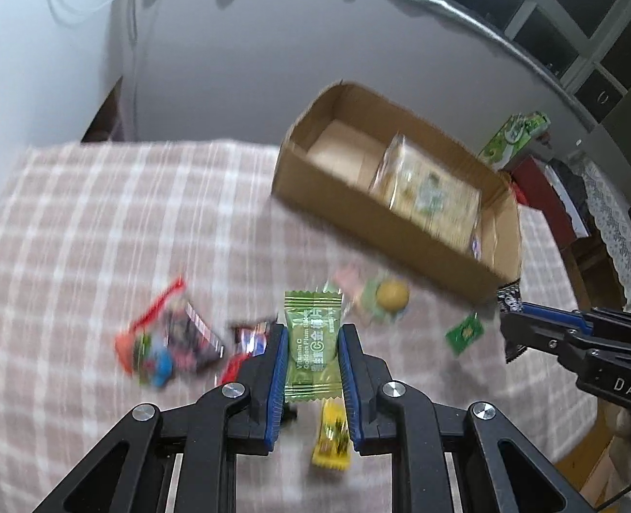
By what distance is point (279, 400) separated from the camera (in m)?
0.084

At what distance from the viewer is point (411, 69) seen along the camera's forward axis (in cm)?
60.7

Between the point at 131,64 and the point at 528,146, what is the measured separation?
112.4 cm

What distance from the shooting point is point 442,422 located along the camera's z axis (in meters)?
0.067

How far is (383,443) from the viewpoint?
6.7 centimetres

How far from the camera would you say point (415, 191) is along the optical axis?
25.6 cm

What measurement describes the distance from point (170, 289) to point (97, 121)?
661 mm

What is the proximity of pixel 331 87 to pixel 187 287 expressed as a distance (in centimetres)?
25.1

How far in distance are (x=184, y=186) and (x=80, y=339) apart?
0.535ft

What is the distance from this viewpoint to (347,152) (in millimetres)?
331

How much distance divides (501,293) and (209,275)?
0.209 m

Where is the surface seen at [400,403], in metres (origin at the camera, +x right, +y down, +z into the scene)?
(0.024, 0.040, 0.073)

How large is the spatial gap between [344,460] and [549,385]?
294mm

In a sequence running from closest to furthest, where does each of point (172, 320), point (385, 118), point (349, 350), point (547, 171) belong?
point (349, 350) < point (172, 320) < point (385, 118) < point (547, 171)

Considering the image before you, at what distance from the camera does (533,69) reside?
1.833ft

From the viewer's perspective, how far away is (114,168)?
236 mm

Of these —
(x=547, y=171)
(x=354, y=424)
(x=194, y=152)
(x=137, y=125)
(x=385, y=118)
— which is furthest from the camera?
(x=547, y=171)

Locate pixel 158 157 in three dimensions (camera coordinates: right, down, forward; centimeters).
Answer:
(-15.6, -9.9, 25.6)

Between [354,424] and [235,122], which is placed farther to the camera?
[235,122]

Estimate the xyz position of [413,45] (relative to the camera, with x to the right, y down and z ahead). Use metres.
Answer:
(0.232, -0.497, 0.545)

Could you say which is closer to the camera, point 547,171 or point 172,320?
point 172,320

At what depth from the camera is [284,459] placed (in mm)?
171

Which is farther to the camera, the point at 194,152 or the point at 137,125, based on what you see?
the point at 137,125
